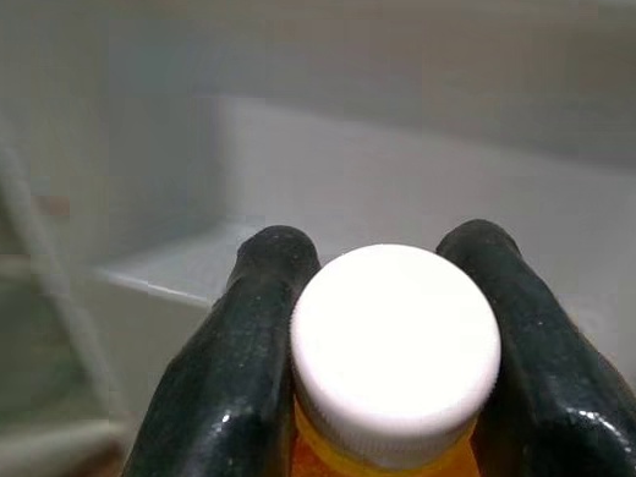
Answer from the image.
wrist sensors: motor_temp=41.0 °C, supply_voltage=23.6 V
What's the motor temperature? 41.0 °C
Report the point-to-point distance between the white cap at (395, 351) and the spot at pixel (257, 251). 3.1 cm
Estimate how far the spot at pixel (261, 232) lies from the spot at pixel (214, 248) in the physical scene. 23.3 cm
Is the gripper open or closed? Partly closed, around an object
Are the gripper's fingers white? No, they're black.
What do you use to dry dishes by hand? A dish towel
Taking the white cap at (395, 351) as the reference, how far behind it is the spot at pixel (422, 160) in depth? 18.8 cm
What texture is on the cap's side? The side of the cap has fine vertical ridges.
